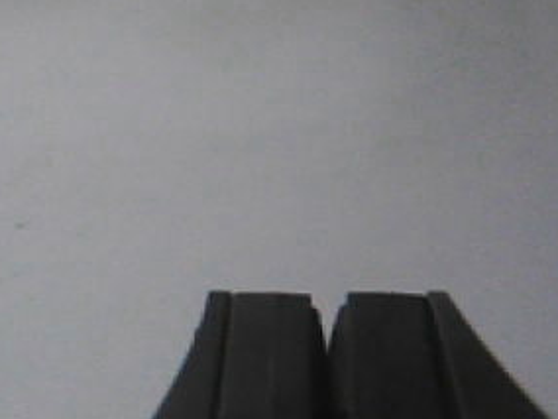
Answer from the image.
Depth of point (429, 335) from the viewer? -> 0.5 ft.
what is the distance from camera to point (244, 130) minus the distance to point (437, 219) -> 1.5 ft.
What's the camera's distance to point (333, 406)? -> 0.4 ft.
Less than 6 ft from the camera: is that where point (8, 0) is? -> No.
